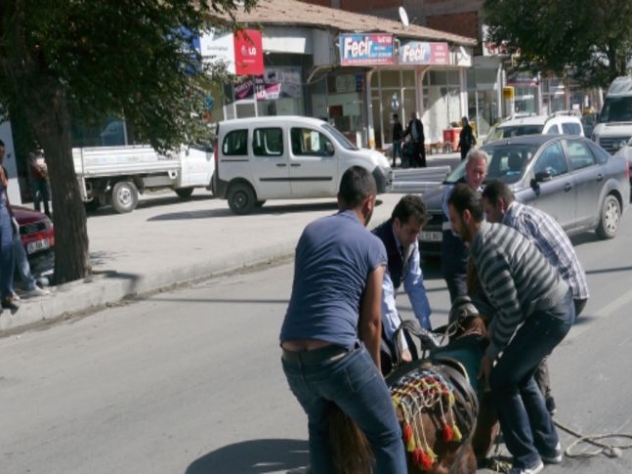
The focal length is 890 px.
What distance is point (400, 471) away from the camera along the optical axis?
3933 millimetres

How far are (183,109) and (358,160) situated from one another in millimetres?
6108

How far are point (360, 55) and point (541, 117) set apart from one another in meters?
8.96

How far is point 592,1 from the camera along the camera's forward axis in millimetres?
29152

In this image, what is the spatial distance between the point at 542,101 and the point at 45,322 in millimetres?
45431

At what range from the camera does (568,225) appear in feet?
40.4

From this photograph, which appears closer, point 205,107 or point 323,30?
point 205,107

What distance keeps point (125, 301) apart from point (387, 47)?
21.8 m

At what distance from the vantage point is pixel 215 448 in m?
5.71

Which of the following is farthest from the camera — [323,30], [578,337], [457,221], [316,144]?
[323,30]

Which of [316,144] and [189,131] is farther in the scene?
[316,144]

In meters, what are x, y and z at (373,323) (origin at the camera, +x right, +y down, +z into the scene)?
(0.26, 0.38, 3.95)

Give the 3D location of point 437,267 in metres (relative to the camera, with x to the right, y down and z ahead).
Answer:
(1.58, 0.40, 11.62)

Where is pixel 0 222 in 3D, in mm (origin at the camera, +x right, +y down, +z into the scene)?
(-3411, -159, 9696)

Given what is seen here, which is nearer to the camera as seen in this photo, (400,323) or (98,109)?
(400,323)

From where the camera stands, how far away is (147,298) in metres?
11.2

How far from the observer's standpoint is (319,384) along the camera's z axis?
3840 millimetres

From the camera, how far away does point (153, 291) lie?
38.2 ft

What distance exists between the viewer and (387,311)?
4.93 m

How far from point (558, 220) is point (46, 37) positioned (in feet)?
23.0

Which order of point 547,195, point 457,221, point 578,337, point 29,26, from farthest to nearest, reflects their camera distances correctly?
point 547,195 > point 29,26 > point 578,337 > point 457,221

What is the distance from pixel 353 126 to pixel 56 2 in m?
23.6

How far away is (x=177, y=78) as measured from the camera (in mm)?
12106
